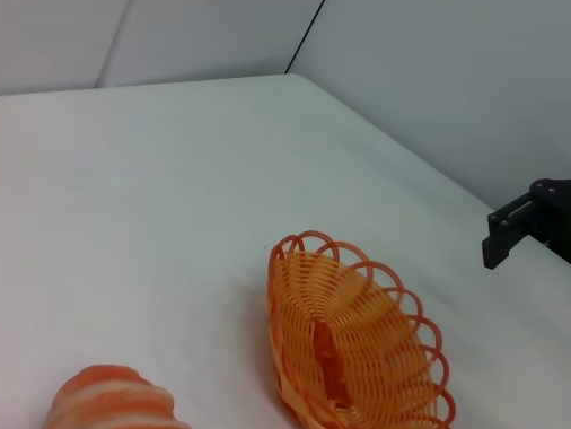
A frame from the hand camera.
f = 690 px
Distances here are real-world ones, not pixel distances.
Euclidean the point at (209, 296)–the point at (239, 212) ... 5 inches.
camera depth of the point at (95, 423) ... 11 inches.
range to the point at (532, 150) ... 32 inches.
